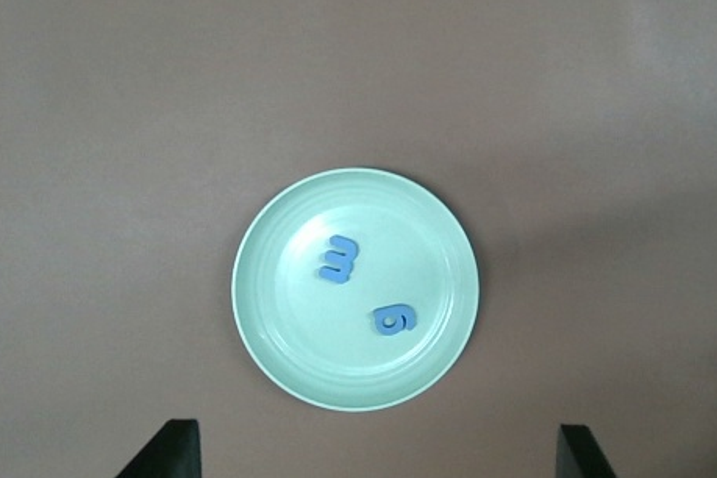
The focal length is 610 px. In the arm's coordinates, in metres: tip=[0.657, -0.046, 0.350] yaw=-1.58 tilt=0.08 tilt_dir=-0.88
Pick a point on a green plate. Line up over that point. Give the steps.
Green plate: at (356, 280)
Spot straight below the gripper: (380, 285)
Error right in the picture ≈ -0.020 m
Error up in the picture ≈ 0.006 m
Picture right, in the arm's axes = (cos(yaw), sin(yaw)) = (cos(-1.58), sin(-1.58)) = (-0.009, -1.000)
Picture up, in the arm's axes = (-sin(yaw), cos(yaw)) = (1.000, -0.009)
Move = error right × picture right + error up × picture up = -0.020 × (-0.009, -1.000) + 0.006 × (1.000, -0.009) = (0.006, 0.020) m
New position = tip + move = (0.657, -0.046) + (0.006, 0.020) = (0.663, -0.026) m
Distance to move = √(0.006² + 0.020²) = 0.021 m
Lined up before the move (within 0.02 m)? 0.021 ≥ 0.02, so no
